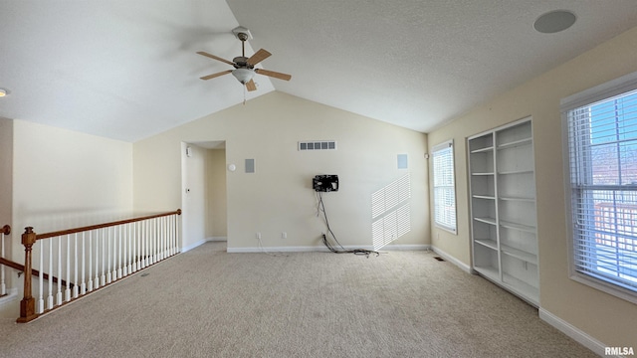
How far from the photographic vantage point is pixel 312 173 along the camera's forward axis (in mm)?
4906

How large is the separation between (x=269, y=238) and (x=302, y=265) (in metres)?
1.16

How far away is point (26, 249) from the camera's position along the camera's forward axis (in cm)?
253

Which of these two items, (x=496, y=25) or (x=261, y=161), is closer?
(x=496, y=25)

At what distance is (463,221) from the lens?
3678 mm

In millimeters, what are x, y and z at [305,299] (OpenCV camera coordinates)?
(-160, 1438, 2783)

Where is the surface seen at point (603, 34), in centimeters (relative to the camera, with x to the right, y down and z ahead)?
(206, -105, 170)

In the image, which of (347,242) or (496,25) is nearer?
(496,25)

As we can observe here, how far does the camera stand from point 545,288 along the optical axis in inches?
89.0

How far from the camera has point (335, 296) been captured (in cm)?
285

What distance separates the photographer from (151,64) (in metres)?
3.01

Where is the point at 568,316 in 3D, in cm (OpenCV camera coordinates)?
(218, 120, 204)

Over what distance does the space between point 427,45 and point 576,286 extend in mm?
2502

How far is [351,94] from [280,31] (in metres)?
1.67

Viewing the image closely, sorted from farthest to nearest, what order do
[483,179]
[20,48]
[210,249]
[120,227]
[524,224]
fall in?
[210,249], [120,227], [483,179], [524,224], [20,48]

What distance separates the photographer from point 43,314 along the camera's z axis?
8.29 feet

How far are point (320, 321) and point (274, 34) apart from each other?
3.27 metres

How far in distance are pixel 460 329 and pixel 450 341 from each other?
0.79 feet

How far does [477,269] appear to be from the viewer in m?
3.39

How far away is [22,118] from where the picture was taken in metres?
3.19

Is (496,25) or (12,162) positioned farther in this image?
(12,162)

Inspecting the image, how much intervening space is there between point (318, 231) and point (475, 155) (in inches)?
120

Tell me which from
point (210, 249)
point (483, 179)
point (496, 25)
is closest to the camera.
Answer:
point (496, 25)
